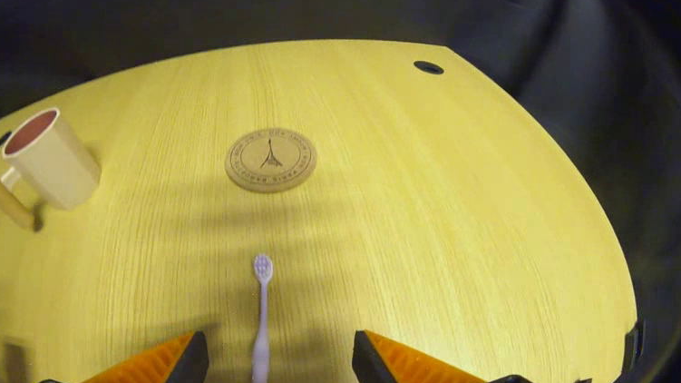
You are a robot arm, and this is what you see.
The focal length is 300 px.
Camera distance of the coaster seen at column 272, row 160 in centimeters? Round it.
28 centimeters
Camera distance of the worktop seen at column 411, row 242 in centimeters? Round it.
24 centimeters
Camera distance of the toothbrush seen at column 258, row 368 in centimeters? Round it.
15 centimeters
Camera distance of the surface at column 484, row 96 in centimeters? Round it.
44 centimeters
Camera distance of the surface at column 128, row 251 in centimeters? Round it.
19 centimeters
